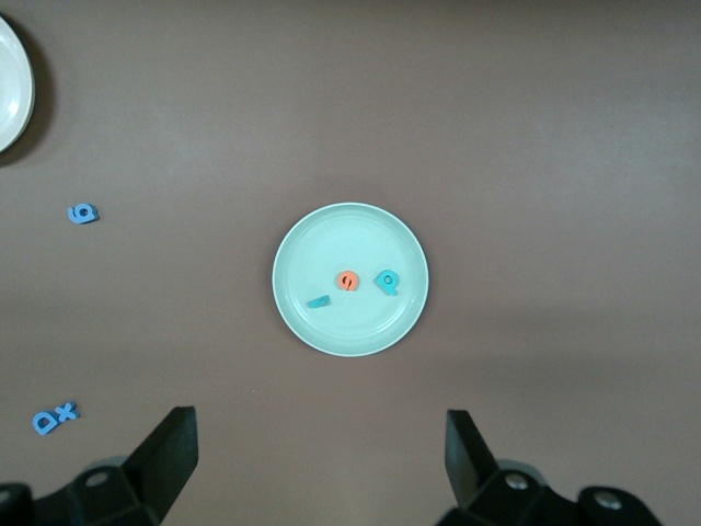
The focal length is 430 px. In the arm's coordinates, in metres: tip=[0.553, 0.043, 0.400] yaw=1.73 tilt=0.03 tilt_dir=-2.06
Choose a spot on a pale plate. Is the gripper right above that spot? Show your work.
Pale plate: pixel (358, 238)
Going straight down, the gripper lands at: (349, 280)
Gap right in the image ≈ 0.013 m
Gap up in the image ≈ 0.056 m
Image right, in the arm's axes = (cos(yaw), sin(yaw)) = (cos(1.73), sin(1.73)) = (-0.159, 0.987)
Image up, in the arm's axes = (-sin(yaw), cos(yaw)) = (-0.987, -0.159)
Move = gap right · image right + gap up · image up = 0.013 · (-0.159, 0.987) + 0.056 · (-0.987, -0.159) = (-0.057, 0.004) m
Target = tip + move = (0.553, 0.043) + (-0.057, 0.004) = (0.496, 0.047) m
Length of the move = √((-0.057)² + 0.004²) = 0.057 m
Lined up (within 0.02 m)? 0.057 ≥ 0.02, so no
